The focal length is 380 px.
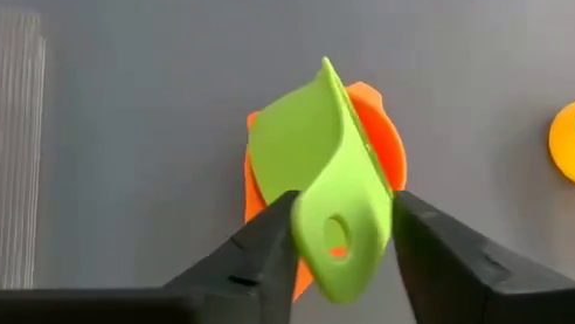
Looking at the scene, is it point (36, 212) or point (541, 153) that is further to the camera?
point (541, 153)

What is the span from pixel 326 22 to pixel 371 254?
20.5 centimetres

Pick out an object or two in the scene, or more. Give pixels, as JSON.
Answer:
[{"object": "green cup", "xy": [321, 172]}]

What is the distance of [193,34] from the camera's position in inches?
9.83

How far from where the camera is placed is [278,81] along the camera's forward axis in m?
0.253

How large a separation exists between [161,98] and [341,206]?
17.4cm

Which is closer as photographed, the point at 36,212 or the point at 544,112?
the point at 36,212

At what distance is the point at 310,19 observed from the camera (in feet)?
0.868

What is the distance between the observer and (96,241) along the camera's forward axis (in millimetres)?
221

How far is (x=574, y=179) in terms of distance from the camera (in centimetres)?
26.7

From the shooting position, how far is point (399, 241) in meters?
0.096

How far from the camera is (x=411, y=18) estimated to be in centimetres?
27.8

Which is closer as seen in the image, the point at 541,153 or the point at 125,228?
the point at 125,228

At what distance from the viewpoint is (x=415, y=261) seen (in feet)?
0.281

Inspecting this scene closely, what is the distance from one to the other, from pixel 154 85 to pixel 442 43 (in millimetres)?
207

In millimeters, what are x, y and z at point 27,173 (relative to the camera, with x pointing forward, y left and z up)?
(221, 142, -6)

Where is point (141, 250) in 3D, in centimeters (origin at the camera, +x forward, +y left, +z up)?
(22.4, 8.2, -5.0)

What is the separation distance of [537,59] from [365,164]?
0.270 metres
